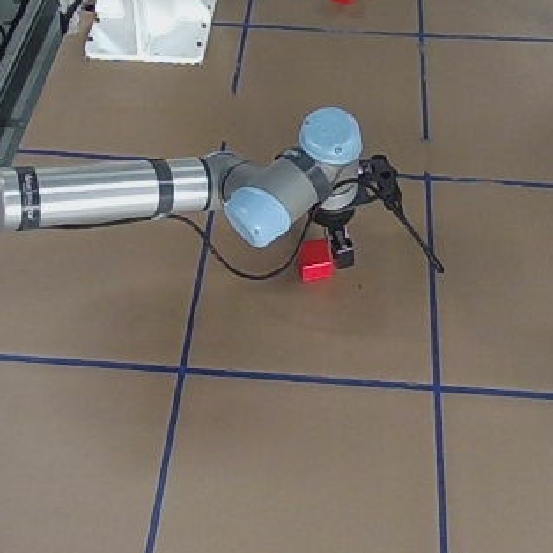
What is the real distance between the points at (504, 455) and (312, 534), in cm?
30.0
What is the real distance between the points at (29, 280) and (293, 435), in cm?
52.3
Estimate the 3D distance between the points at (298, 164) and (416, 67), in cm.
69.1
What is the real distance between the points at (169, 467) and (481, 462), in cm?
45.2
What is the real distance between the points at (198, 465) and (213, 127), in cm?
64.1
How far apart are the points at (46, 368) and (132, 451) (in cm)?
19.8
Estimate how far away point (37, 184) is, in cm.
75.7
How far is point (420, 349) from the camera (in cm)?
104.2
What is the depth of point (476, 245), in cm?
115.3
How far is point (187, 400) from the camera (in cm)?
99.7
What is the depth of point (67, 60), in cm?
141.1
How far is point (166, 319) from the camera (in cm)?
107.2
